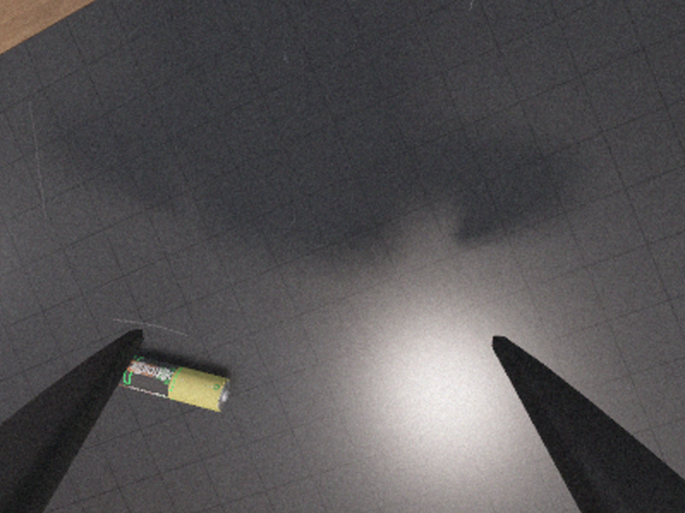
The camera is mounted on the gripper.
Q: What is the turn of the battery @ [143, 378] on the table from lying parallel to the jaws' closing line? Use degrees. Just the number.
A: 10
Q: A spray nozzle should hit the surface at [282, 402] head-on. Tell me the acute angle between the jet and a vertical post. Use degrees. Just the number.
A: 0
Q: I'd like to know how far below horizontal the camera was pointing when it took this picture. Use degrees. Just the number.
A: 81
